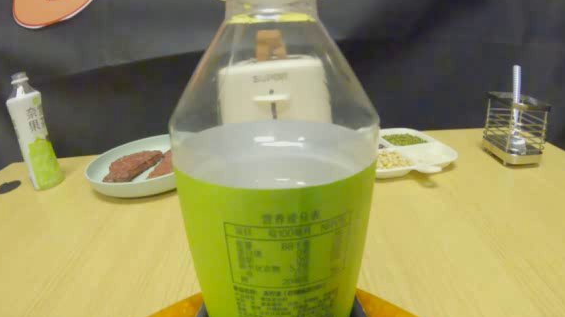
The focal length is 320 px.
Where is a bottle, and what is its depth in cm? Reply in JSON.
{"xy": [276, 124], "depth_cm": 7.8}
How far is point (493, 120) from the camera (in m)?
0.42
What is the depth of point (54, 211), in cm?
35.2
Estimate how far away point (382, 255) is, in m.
0.25
